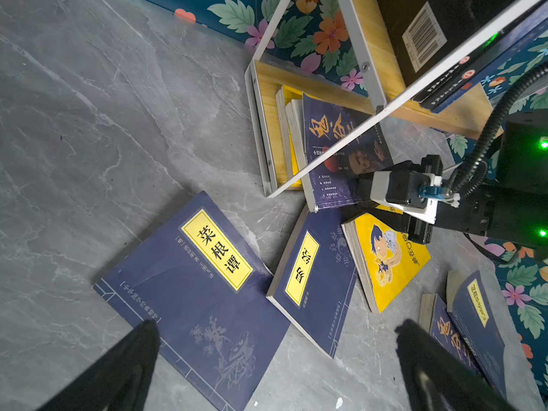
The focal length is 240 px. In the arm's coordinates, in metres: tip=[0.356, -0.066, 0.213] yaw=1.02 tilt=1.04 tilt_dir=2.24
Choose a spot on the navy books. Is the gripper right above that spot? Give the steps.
Navy books: at (209, 299)
Spot straight below the gripper: (178, 334)
Offset right in the picture: about 0.025 m
Offset up in the picture: about 0.030 m
Picture right, in the arm's axes = (cos(yaw), sin(yaw)) = (cos(1.02), sin(1.02)) = (0.523, 0.852)
Picture up, in the arm's axes = (-sin(yaw), cos(yaw)) = (-0.852, 0.523)
Move = offset right * picture right + offset up * picture up = 0.025 * (0.523, 0.852) + 0.030 * (-0.852, 0.523) = (-0.012, 0.037) m
New position = tip + move = (0.356, -0.066) + (-0.012, 0.037) = (0.344, -0.029) m
Length of the move = sqrt((-0.012)^2 + 0.037^2) = 0.039 m
Lined up (within 0.02 m)? 0.039 >= 0.02, so no
